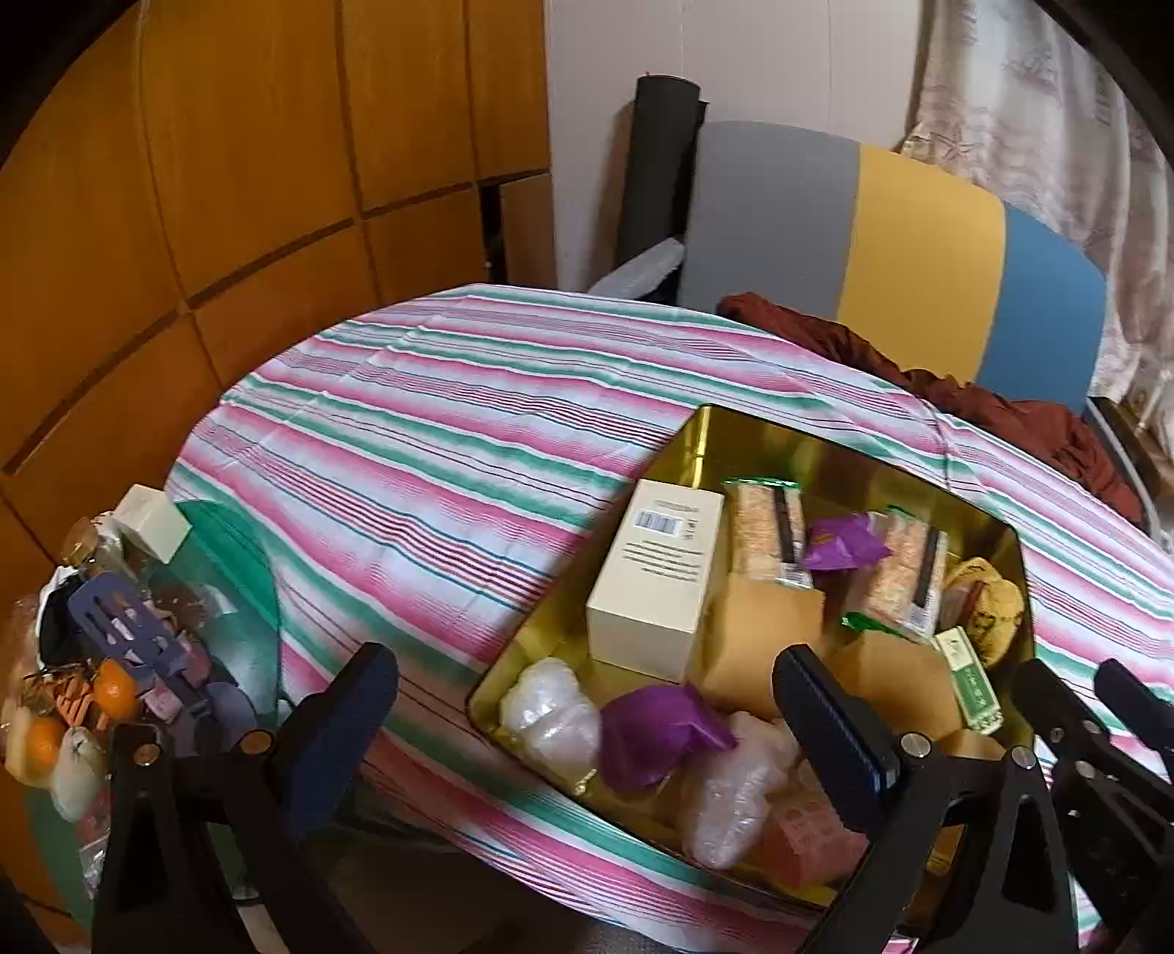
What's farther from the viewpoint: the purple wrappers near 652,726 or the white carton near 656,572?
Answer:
The white carton is the more distant one.
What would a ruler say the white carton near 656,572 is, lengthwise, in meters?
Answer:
close to 0.108 m
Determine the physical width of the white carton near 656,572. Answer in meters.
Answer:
Around 0.052 m across.
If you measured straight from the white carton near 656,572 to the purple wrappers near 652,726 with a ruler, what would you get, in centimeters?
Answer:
7.4 cm
